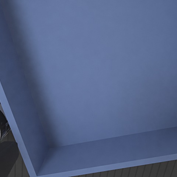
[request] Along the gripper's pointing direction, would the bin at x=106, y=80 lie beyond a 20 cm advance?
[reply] no
